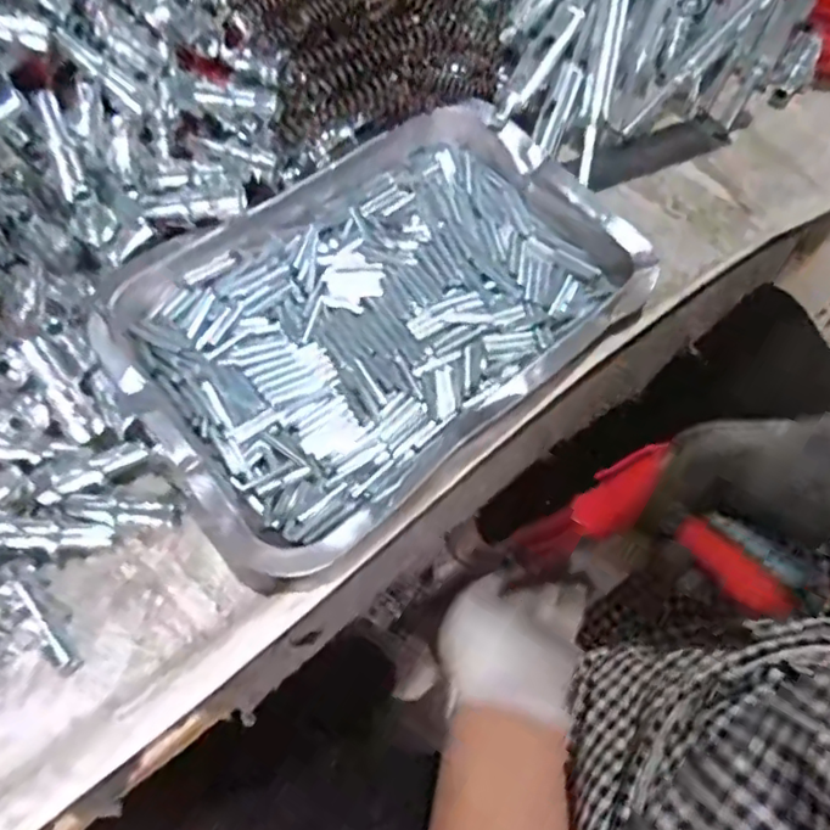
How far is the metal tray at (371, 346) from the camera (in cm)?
36.1
